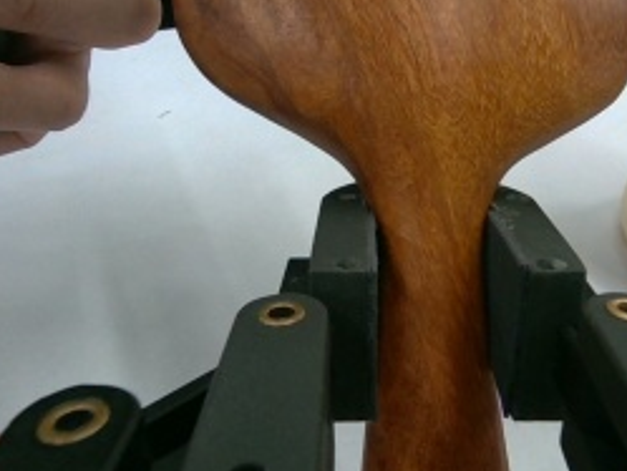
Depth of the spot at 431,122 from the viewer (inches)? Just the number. 3.6
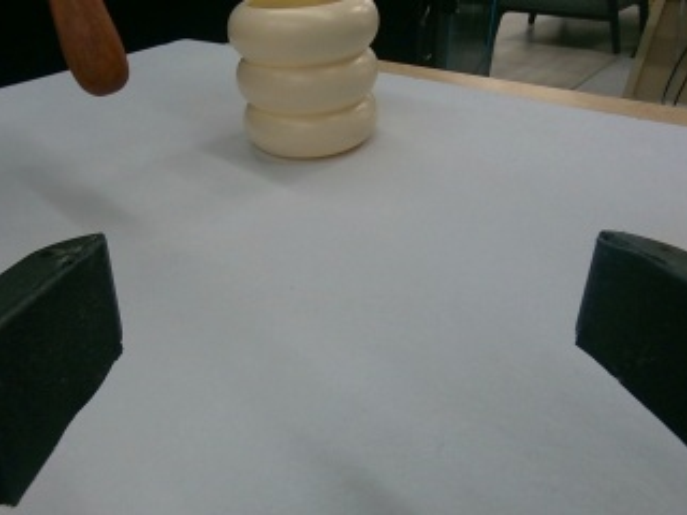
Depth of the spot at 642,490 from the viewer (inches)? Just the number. 5.8
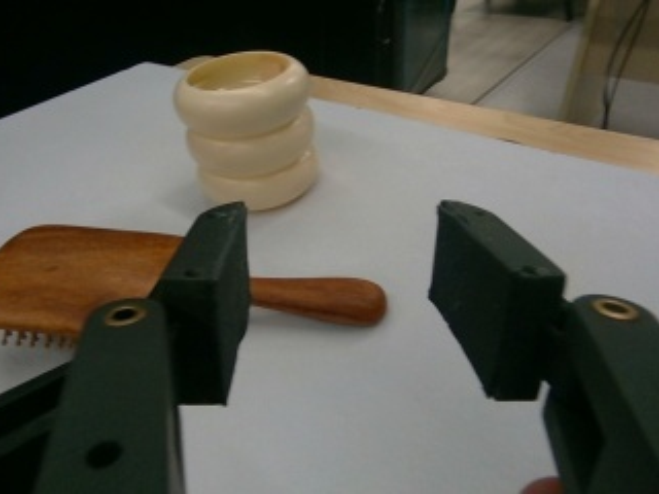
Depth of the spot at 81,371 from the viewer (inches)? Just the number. 2.3
